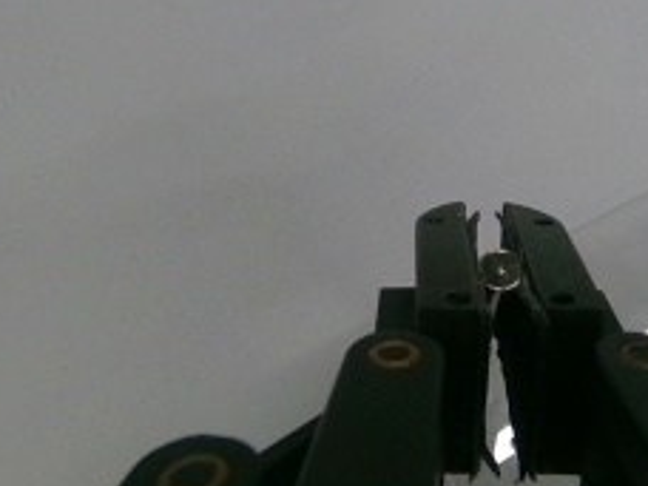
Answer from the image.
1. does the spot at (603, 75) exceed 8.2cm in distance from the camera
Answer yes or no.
Yes.
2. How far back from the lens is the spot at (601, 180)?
The depth is 15.2cm.
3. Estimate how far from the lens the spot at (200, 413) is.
I'd estimate 14.4cm.
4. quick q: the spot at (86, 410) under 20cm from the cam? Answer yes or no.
Yes.
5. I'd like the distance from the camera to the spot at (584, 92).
That's 15.8cm.
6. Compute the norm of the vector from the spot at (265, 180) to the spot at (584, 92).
Roughly 8.8cm.
